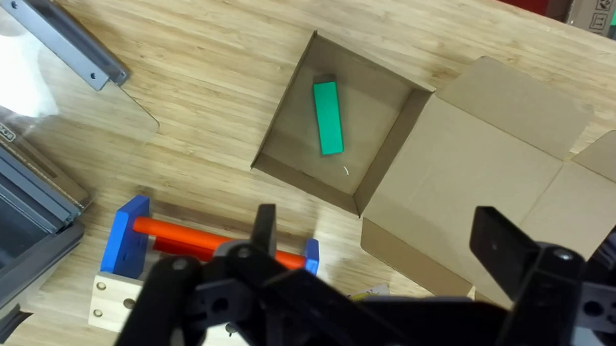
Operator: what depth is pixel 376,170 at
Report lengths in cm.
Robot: 46.0 centimetres
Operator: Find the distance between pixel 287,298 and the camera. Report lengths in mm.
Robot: 88 millimetres
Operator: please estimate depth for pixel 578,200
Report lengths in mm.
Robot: 370 millimetres
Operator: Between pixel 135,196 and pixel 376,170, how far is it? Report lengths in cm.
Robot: 31.1 centimetres
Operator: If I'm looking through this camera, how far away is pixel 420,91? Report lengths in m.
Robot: 0.435 metres
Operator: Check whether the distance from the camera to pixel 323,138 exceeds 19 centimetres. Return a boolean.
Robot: true
